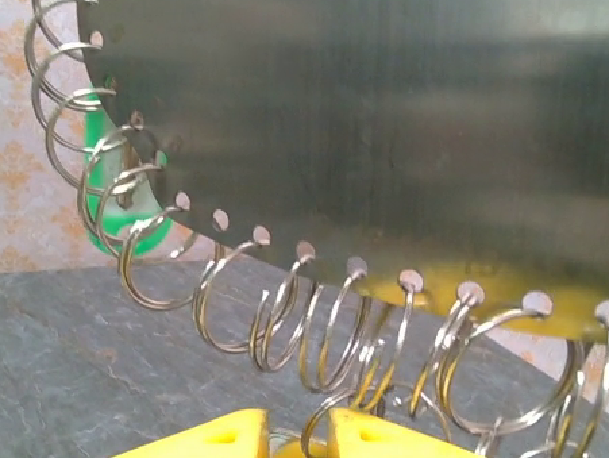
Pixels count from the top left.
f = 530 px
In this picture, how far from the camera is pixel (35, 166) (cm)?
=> 58.5 cm
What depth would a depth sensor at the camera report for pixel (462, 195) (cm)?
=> 8.2 cm
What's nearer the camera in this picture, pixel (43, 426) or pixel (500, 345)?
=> pixel (43, 426)
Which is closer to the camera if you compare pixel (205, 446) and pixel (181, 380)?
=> pixel (205, 446)
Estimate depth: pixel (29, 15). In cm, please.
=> 52.9 cm
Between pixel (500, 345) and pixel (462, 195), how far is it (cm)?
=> 60.6 cm
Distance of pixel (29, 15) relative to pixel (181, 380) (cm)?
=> 39.5 cm
